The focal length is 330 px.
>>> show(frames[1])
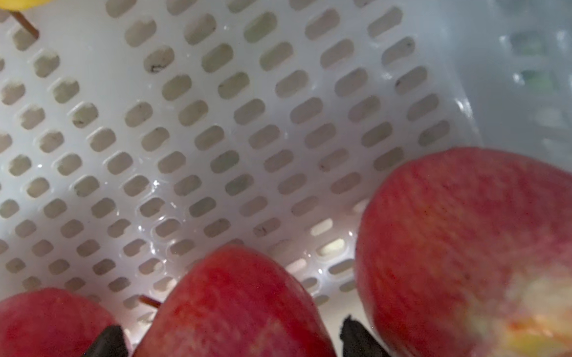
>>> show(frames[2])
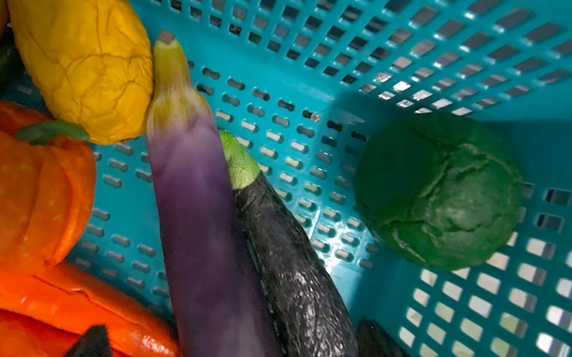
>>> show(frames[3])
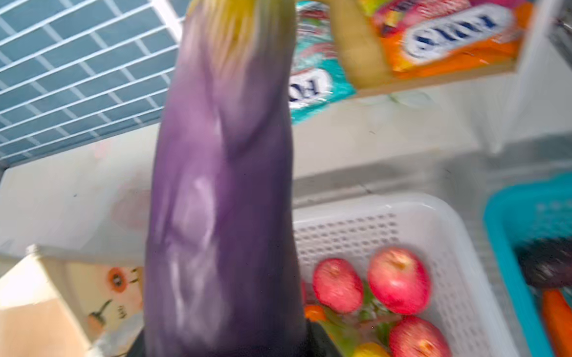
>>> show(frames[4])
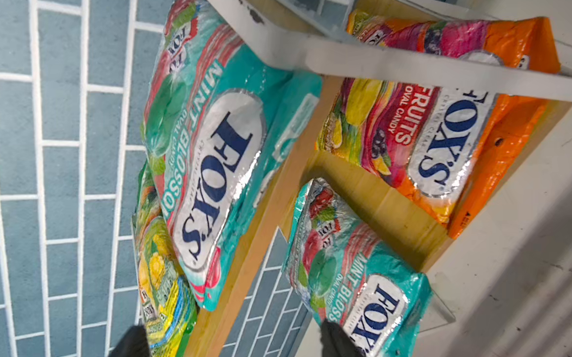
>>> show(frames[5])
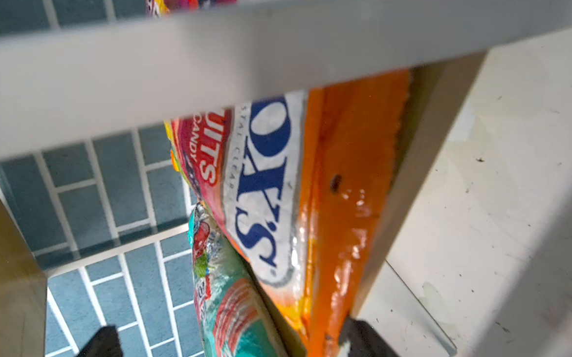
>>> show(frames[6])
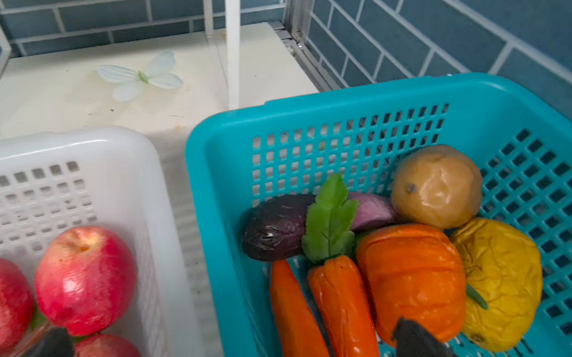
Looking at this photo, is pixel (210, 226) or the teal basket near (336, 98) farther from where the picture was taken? the teal basket near (336, 98)
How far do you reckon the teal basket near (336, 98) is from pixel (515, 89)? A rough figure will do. about 14 cm
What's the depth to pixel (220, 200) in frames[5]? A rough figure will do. about 13 cm
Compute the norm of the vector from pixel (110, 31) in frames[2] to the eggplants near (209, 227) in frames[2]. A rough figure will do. about 8 cm
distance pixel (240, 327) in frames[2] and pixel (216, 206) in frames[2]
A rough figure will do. about 5 cm
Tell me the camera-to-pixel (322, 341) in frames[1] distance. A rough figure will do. about 9 cm
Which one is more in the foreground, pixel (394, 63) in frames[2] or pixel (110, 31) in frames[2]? pixel (110, 31) in frames[2]
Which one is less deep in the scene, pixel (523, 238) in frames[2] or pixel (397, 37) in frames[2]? pixel (397, 37) in frames[2]
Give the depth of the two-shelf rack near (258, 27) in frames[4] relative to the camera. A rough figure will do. about 11 cm
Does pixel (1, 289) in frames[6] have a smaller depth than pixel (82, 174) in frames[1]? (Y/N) N
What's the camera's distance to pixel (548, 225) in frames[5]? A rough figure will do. about 23 cm
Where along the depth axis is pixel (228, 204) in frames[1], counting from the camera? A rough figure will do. about 12 cm
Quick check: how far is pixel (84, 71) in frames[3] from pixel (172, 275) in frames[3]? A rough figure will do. about 65 cm
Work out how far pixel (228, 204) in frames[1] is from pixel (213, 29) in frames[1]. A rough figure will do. about 6 cm
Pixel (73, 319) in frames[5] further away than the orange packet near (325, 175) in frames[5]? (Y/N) Y
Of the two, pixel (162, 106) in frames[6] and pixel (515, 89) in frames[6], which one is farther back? pixel (162, 106) in frames[6]
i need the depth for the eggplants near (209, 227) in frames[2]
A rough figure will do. about 14 cm
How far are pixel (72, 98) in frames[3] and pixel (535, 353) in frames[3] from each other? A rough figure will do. about 75 cm
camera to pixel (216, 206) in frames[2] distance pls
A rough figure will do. about 14 cm
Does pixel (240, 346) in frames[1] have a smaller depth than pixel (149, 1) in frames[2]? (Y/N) Y
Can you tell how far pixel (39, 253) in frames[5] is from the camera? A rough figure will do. about 30 cm
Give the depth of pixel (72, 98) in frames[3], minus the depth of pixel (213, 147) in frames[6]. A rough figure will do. 40 cm
